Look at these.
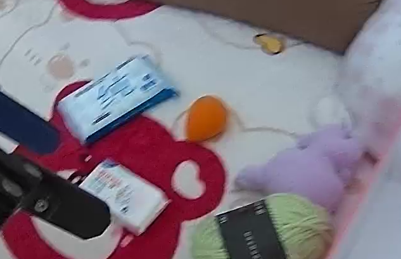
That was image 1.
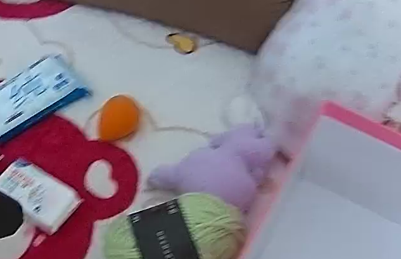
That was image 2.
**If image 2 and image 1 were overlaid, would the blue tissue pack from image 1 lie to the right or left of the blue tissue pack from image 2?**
right

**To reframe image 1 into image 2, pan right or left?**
right

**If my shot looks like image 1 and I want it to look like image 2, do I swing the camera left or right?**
right

